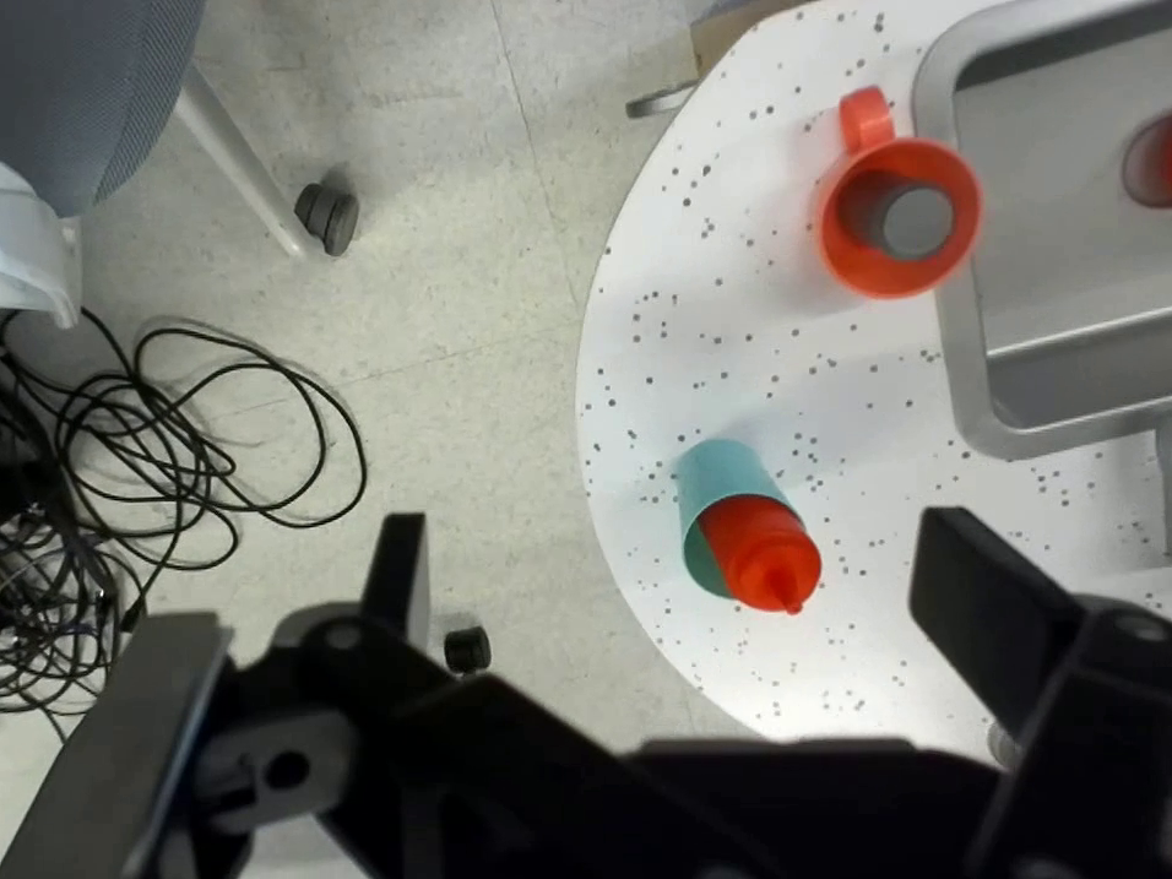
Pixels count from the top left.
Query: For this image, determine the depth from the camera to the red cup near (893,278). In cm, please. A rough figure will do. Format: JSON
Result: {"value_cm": 33}
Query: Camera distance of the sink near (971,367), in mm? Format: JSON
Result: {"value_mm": 376}
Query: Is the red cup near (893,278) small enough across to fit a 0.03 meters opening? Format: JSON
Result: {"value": false}
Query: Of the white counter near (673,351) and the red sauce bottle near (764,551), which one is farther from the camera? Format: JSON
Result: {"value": "white counter"}
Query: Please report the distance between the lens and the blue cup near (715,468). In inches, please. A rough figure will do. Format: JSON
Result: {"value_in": 15}
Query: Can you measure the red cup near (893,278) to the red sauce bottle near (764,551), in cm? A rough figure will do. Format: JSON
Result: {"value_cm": 11}
